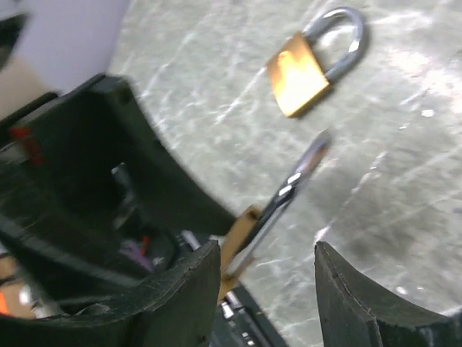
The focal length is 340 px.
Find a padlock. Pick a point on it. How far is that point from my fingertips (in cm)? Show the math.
Where the fingertips would meet: pixel (266, 248), depth ≈ 14.9 cm
Padlock: pixel (298, 78), depth ≈ 31.8 cm
Ahead = object depth - fingertip depth = 31.8 - 14.9 = 16.9 cm
Right of the fingertips ≈ 2.4 cm
Down from the fingertips ≈ -13.8 cm
Distance = √(ahead² + right² + down²) = √(16.9² + 2.4² + (-13.8)²) = 22.0 cm
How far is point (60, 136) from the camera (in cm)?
16.3
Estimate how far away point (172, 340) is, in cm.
8.4
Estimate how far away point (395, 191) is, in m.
0.278
